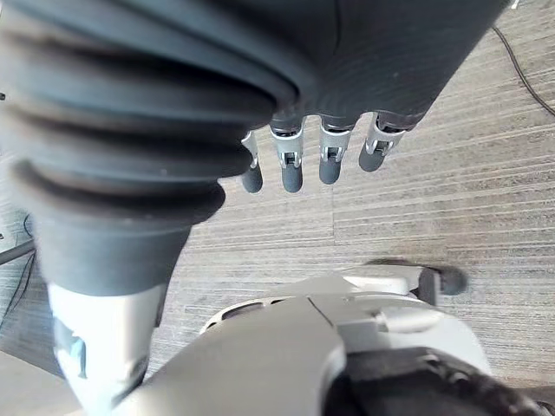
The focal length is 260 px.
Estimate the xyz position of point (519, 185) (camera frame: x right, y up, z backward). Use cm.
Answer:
(46.3, 6.2, -48.5)

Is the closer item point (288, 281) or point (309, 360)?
point (309, 360)

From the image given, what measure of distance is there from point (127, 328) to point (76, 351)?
21 mm

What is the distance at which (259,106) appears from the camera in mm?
60

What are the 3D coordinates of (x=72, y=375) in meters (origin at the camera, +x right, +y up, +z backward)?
(-0.060, -0.047, -0.078)

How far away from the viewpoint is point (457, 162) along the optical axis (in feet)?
1.74

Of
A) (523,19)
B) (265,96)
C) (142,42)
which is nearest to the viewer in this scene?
(142,42)

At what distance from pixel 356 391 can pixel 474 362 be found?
13.0 centimetres

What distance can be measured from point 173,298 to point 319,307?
849 mm

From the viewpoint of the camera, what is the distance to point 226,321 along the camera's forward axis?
8.3 cm

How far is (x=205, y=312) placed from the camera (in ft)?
2.63

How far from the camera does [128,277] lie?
63mm

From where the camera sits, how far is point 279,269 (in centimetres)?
69.7

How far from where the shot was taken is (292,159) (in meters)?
0.19

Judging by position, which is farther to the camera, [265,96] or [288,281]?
[288,281]

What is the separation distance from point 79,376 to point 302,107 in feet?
0.34

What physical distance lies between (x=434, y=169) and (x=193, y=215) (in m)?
0.62

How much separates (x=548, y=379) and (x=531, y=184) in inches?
13.87

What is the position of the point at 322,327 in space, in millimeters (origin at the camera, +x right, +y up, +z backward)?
(17, -35, -85)

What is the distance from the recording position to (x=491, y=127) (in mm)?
510

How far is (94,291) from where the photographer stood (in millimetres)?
67

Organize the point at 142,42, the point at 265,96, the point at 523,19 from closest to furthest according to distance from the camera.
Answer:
the point at 142,42 → the point at 265,96 → the point at 523,19

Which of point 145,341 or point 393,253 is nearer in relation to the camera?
point 145,341
